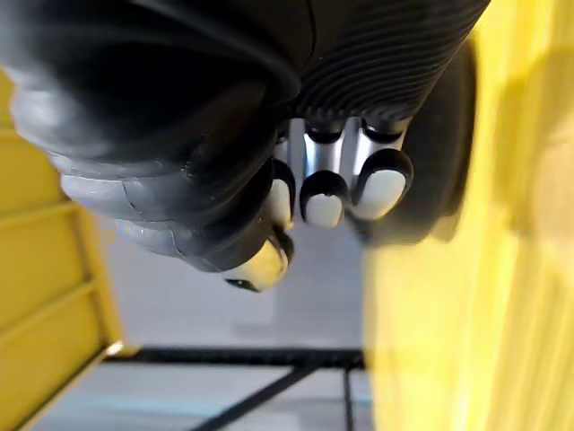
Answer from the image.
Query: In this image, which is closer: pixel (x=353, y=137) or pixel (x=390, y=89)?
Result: pixel (x=390, y=89)
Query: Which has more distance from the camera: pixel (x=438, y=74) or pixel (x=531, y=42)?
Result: pixel (x=531, y=42)
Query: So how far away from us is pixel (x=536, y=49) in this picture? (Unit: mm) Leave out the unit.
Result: 116
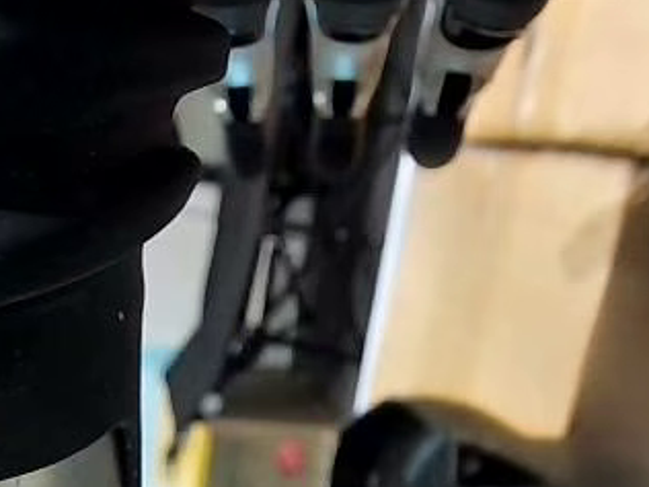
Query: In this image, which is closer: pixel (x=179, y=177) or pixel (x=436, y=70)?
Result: pixel (x=179, y=177)
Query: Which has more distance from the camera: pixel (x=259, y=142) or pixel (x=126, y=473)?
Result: pixel (x=259, y=142)
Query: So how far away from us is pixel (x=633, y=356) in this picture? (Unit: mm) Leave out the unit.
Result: 182
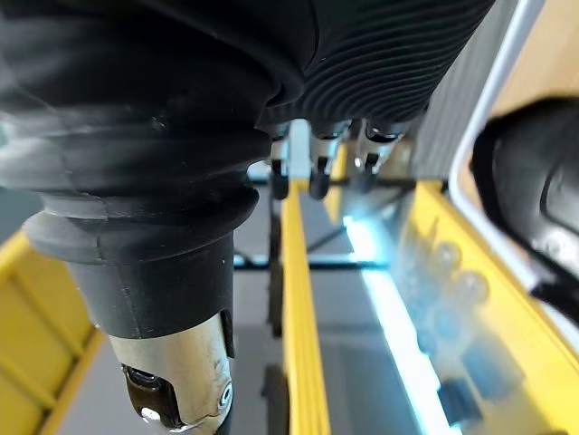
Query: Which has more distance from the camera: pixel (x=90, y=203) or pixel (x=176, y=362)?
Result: pixel (x=176, y=362)
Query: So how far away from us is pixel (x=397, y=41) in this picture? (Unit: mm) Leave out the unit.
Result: 72
